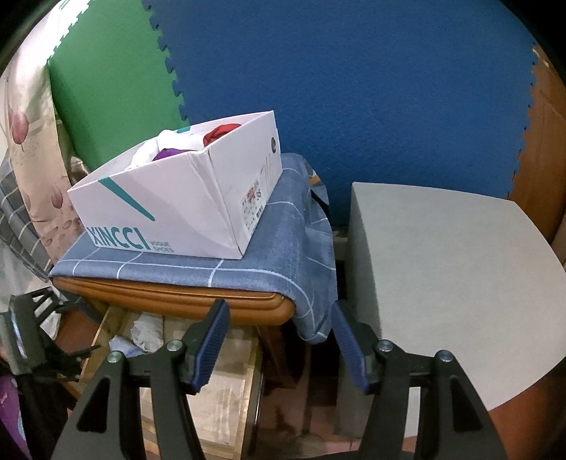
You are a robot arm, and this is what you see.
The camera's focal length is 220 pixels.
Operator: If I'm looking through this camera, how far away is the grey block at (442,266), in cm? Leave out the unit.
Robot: 20.9
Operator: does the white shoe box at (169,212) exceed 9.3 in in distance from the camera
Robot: no
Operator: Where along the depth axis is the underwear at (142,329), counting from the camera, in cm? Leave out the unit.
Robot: 37.1
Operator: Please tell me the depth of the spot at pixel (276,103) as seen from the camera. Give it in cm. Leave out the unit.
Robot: 41.5
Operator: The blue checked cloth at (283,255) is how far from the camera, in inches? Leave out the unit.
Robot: 8.4
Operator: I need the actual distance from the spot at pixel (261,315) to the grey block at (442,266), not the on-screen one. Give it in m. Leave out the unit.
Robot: 0.217
